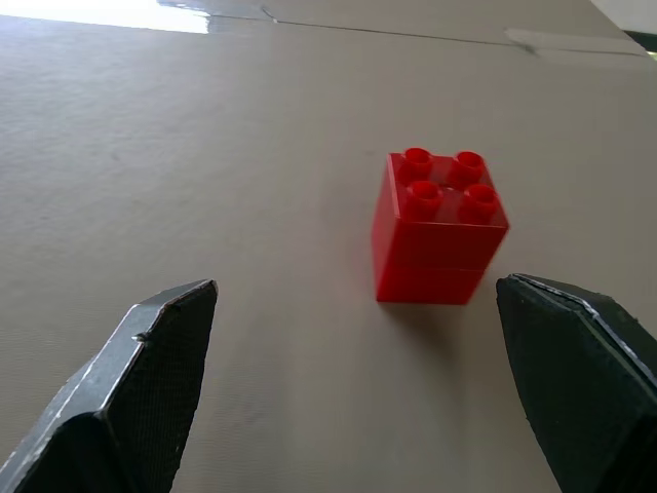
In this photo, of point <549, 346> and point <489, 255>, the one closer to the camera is point <549, 346>.
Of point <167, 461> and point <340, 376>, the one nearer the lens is point <167, 461>.
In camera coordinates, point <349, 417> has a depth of 11.4 cm.
